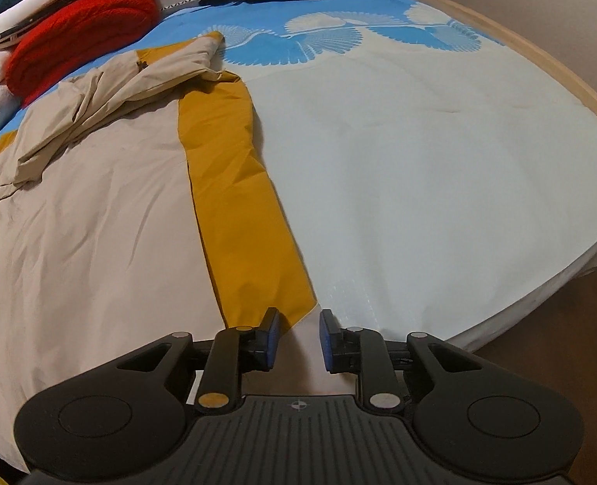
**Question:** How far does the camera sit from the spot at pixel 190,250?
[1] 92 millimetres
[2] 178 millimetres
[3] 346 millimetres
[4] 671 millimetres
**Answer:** [2]

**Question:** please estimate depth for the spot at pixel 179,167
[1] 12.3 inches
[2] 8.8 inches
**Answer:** [2]

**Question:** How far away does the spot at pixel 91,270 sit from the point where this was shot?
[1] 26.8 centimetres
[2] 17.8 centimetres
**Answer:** [2]

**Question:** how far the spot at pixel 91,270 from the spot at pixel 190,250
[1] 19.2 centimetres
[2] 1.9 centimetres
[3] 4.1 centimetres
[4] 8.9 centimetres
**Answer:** [4]

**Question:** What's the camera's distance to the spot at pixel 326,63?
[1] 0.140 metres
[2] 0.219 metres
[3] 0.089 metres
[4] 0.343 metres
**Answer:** [4]

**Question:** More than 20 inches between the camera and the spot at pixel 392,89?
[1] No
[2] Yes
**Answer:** [1]

